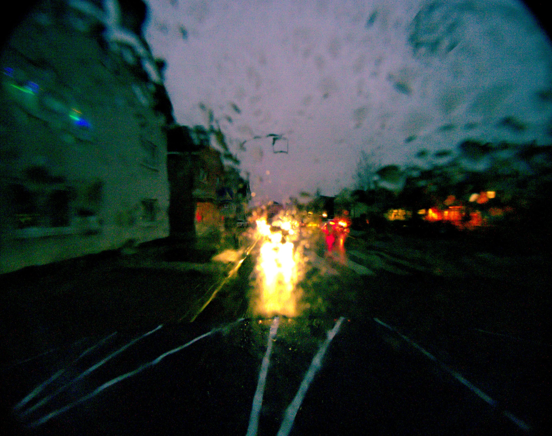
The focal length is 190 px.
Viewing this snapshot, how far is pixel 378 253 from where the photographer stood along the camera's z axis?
9710 millimetres

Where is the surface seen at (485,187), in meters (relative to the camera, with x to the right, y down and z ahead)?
(27.04, -4.27, 25.14)

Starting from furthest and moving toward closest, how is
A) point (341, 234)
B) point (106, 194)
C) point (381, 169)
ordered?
1. point (341, 234)
2. point (381, 169)
3. point (106, 194)

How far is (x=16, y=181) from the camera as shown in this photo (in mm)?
4137

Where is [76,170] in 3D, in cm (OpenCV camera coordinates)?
(-570, -142, 551)

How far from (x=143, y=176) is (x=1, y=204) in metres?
5.08

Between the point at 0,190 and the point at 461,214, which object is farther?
the point at 461,214

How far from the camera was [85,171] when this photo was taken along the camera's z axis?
227 inches

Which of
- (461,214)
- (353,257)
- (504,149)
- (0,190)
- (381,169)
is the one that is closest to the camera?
(0,190)

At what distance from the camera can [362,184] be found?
13.2 meters

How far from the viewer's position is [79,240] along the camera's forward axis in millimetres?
5557

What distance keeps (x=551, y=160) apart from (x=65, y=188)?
37.9 ft

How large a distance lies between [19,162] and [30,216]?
132cm

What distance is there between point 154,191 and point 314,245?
927 cm

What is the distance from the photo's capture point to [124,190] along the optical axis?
292 inches

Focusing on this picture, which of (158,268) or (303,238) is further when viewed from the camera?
(303,238)

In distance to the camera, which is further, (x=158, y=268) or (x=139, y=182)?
(x=139, y=182)

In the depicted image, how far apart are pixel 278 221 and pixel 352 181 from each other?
6.31 m

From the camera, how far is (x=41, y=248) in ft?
15.1

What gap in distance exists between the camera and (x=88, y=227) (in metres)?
6.05

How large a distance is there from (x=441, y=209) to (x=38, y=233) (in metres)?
21.6

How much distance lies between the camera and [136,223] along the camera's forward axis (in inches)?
321

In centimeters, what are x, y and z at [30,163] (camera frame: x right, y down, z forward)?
(-557, -128, 438)
